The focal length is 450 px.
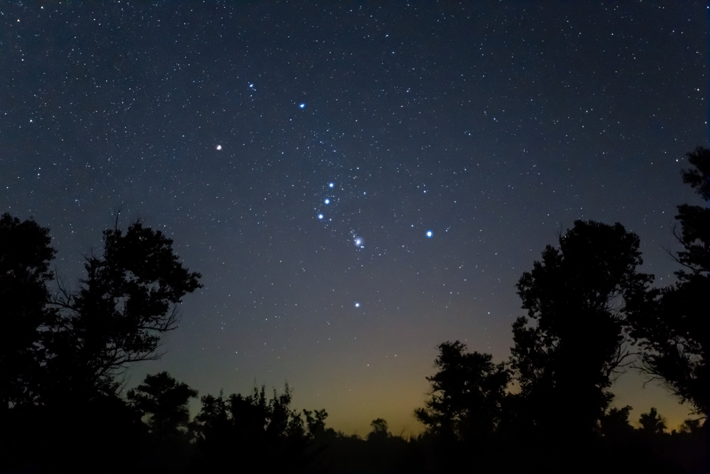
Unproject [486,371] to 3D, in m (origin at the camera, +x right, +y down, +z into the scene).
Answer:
(12.65, 12.89, 43.25)

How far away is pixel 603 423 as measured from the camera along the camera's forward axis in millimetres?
54375

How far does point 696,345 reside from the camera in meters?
20.0

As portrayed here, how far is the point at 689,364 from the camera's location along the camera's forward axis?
2022 centimetres

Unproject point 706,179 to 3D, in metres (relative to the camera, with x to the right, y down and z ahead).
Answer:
(14.98, -2.45, 19.20)

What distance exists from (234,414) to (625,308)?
20786 mm

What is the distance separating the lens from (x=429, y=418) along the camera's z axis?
44.7m

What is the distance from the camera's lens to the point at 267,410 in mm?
15492

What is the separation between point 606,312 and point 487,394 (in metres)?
20.5

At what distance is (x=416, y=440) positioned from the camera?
4403 cm

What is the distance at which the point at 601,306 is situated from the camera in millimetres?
25250

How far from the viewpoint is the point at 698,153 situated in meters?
19.4

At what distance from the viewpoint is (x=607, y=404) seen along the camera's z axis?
2522 centimetres

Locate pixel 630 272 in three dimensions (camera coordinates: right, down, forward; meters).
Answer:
(15.36, 1.98, 25.06)
